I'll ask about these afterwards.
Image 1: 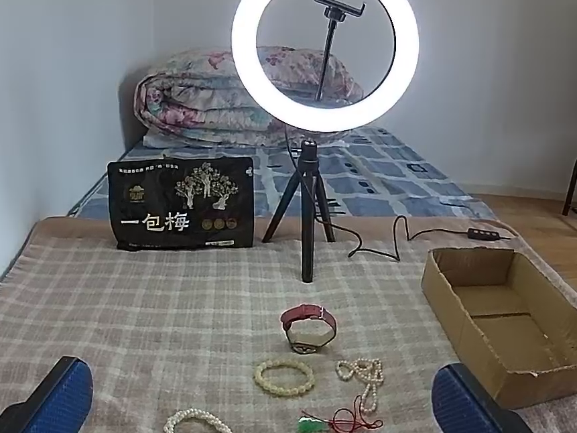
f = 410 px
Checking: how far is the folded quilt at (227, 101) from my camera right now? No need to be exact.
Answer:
49 inches.
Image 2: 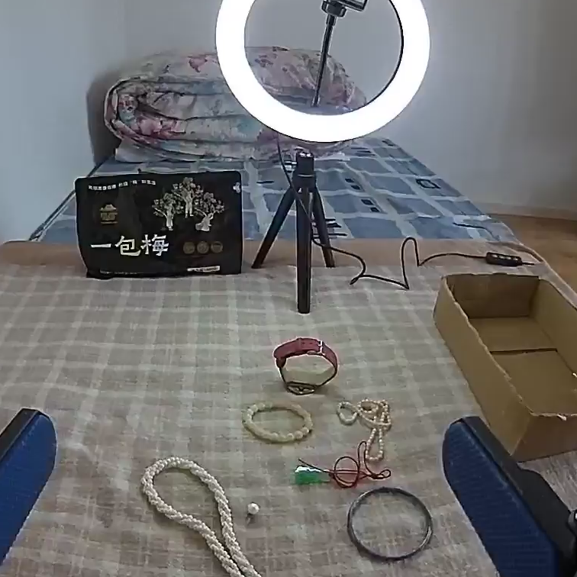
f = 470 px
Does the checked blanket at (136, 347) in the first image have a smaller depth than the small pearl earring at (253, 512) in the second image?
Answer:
No.
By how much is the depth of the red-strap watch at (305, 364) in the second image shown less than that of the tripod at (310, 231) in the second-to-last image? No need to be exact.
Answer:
5 inches.
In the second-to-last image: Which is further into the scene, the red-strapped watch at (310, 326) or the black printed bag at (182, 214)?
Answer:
The black printed bag.
